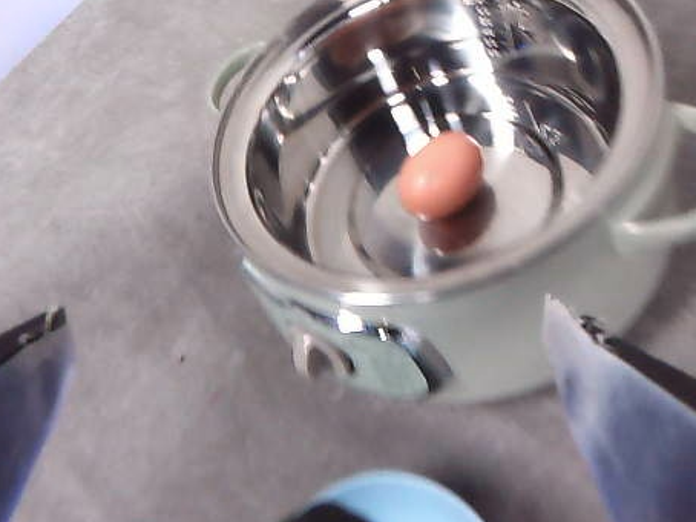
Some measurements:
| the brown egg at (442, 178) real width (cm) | 5 |
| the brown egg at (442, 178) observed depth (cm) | 39 |
